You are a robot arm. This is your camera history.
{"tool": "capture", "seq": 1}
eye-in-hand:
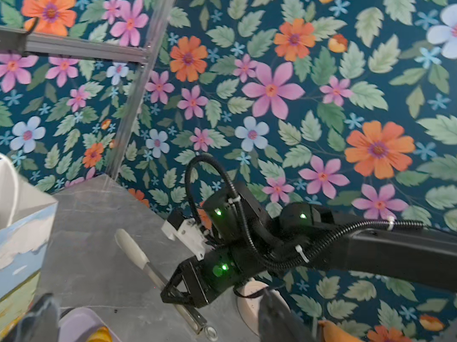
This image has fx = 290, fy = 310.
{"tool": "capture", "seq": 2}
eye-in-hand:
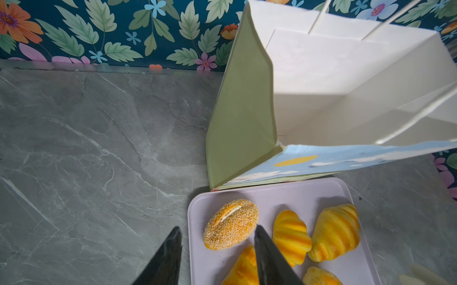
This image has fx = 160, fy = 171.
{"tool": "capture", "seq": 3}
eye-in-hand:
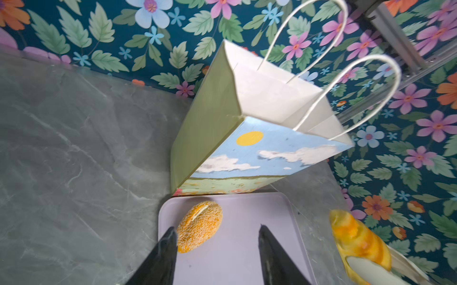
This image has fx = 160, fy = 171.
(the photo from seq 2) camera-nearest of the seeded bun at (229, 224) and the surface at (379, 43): the surface at (379, 43)
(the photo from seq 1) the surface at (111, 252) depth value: 669 millimeters
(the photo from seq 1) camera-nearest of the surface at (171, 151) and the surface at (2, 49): the surface at (2, 49)
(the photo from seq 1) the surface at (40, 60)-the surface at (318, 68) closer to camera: the surface at (40, 60)
